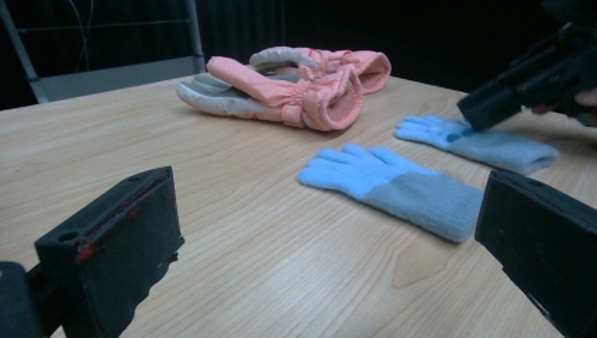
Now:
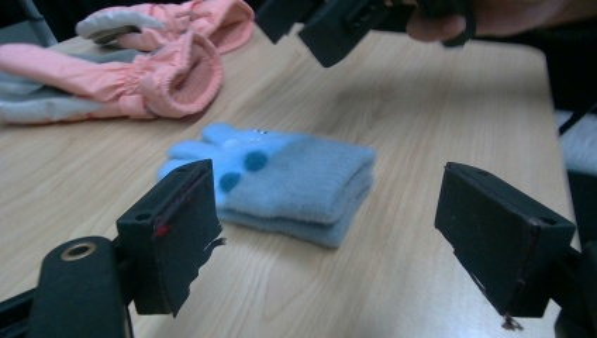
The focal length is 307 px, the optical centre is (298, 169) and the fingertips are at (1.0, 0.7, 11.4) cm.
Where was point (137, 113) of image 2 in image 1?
[293, 120]
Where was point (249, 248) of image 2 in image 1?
[384, 231]
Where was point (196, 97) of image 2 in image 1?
[341, 118]
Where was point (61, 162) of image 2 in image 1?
[231, 142]
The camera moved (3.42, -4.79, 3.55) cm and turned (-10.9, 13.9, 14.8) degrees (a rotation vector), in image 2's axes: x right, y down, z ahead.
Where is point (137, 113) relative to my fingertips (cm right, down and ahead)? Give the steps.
Match in image 1: (293, 120)
Lens distortion: small
With the camera's turn undone = (293, 120) rotated by (10.9, -13.9, -14.8) degrees = (193, 68)
Disparity in x = 193 - 137 = 56 px
Pixels from centre = 193 - 298 = -105 px
Depth = (focal length × move right - pixels from centre × move ahead) / disparity = (307 × 3.42 - (-105) × 3.55) / 56 = (1049.94 - (-372.75)) / 56 = 1422.69 / 56 = 25.4 cm
Right of the camera ≈ -13.5 cm
Down from the camera ≈ -4.7 cm
From the fingertips = (right, down, depth) - fingertips = (-13.5, -4.7, 25.4) - (1.0, 0.7, 11.4) = (-14.5, -5.4, 14.0) cm
Between the fingers? no
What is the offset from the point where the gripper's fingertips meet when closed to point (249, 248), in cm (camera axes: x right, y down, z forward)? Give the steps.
Match in image 1: (384, 231)
Lens distortion: small
With the camera's turn undone = (384, 231) rotated by (10.9, -13.9, -14.8) degrees = (312, 158)
Disparity in y = 158 - 248 = -90 px
Pixels from centre = 158 - 169 = -11 px
Depth = (focal length × move down - pixels from centre × move ahead) / disparity = (307 × (-4.79) - (-11) × 3.55) / (-90) = (-1470.53 - (-39.05)) / (-90) = -1431.48 / (-90) = 15.9 cm
Right of the camera = (x - centre x) × depth / focal length = (249 - 298) × 15.9 / 307 = -2.5 cm
Down from the camera = (y - centre y) × depth / focal length = (248 - 169) × 15.9 / 307 = 4.1 cm
From the fingertips = (right, down, depth) - fingertips = (-2.5, 4.1, 15.9) - (1.0, 0.7, 11.4) = (-3.5, 3.4, 4.5) cm
Between the fingers? no
